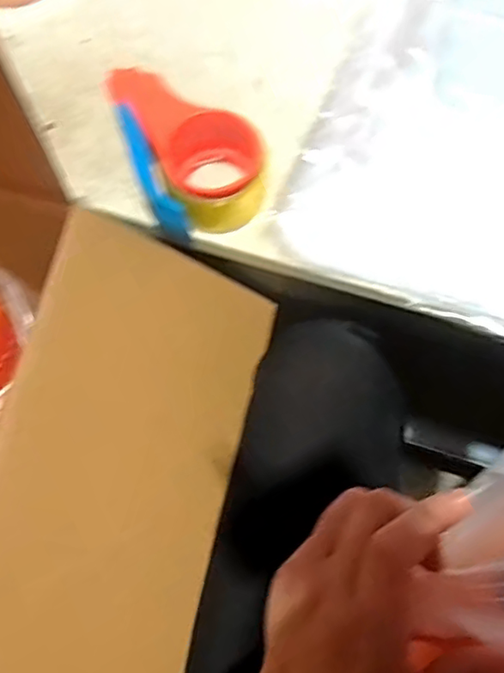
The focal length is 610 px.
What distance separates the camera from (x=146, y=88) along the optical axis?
525 mm

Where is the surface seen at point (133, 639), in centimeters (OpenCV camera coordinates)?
(-9.7, 24.7, 48.9)

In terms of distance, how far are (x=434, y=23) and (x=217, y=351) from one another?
359mm

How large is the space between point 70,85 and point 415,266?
14.48 inches

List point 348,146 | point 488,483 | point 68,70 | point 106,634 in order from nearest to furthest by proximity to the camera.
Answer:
1. point 488,483
2. point 106,634
3. point 348,146
4. point 68,70

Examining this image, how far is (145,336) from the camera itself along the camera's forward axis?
594 millimetres

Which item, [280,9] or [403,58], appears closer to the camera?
[403,58]

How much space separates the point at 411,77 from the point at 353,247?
0.16 meters

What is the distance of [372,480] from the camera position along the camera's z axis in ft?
1.44

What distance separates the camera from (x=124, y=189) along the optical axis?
1.853 ft

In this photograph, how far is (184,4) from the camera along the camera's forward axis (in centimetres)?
63.8

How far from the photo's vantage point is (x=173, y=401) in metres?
0.58

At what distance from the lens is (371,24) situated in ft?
1.97

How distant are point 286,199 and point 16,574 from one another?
375 millimetres

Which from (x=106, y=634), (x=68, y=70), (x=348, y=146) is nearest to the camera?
(x=106, y=634)

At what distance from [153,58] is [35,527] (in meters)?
0.45

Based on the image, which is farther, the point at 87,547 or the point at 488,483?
the point at 87,547

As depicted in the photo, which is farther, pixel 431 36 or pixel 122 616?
pixel 431 36

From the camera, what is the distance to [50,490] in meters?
0.50

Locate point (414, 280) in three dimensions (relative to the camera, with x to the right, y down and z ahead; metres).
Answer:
(0.137, -0.047, 0.513)

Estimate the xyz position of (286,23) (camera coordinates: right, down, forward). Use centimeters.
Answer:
(3.5, -31.5, 62.9)

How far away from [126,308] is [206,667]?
0.32m

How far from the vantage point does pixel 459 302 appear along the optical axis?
509 millimetres
